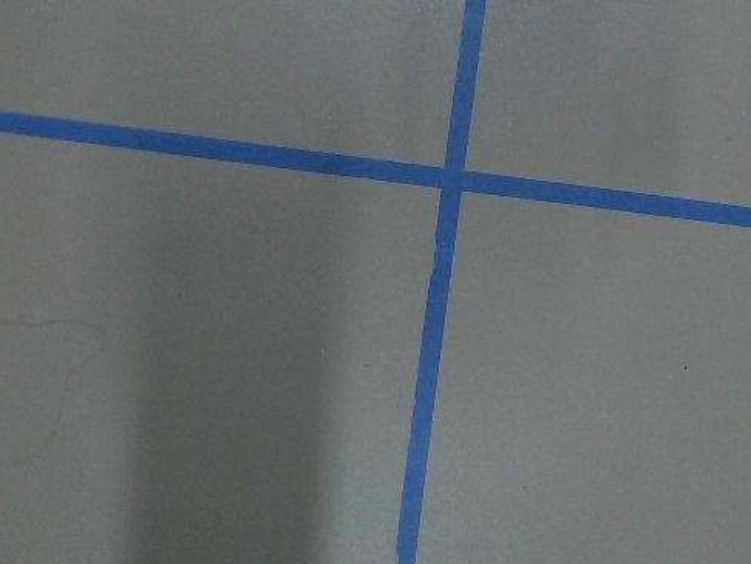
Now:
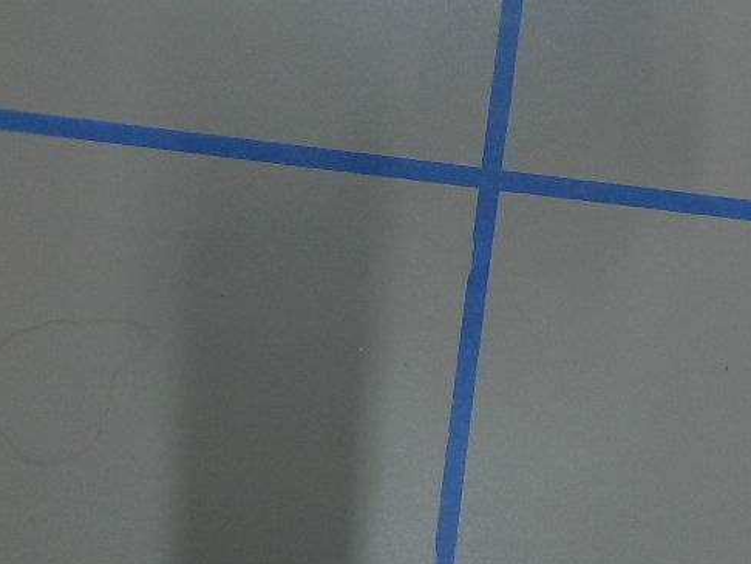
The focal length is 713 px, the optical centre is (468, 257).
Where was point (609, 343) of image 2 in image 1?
[571, 343]
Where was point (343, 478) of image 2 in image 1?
[304, 479]
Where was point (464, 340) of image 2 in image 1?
[426, 340]
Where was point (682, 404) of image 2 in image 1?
[642, 403]
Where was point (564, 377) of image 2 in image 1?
[526, 377]
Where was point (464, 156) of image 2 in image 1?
[427, 157]
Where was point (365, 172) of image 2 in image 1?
[327, 171]
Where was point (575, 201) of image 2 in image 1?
[537, 202]
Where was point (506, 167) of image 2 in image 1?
[468, 168]
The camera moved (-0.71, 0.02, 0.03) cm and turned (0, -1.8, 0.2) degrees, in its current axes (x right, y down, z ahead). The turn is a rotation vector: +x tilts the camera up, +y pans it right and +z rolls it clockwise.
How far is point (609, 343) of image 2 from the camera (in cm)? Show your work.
Same point in image 1: (571, 343)
Lens distortion: small
Corrected for the turn = (571, 343) rotated by (0, 1.8, -0.2) degrees = (594, 343)
Disparity in x = 594 - 609 = -15 px
Pixels from centre = 594 - 468 = 126 px
Depth = (focal length * move right - pixels from centre * move ahead) / disparity = (713 * (-0.71) - 126 * 0.03) / (-15) = (-506.23 - 3.78) / (-15) = -510.01 / (-15) = 34.0 cm
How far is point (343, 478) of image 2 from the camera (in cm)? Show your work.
Same point in image 1: (304, 479)
Lens distortion: small
Corrected for the turn = (304, 479) rotated by (0, 1.8, -0.2) degrees = (328, 478)
Disparity in x = 328 - 343 = -15 px
Pixels from centre = 328 - 468 = -140 px
Depth = (focal length * move right - pixels from centre * move ahead) / disparity = (713 * (-0.71) - (-140) * 0.03) / (-15) = (-506.23 - (-4.2)) / (-15) = -502.03 / (-15) = 33.5 cm
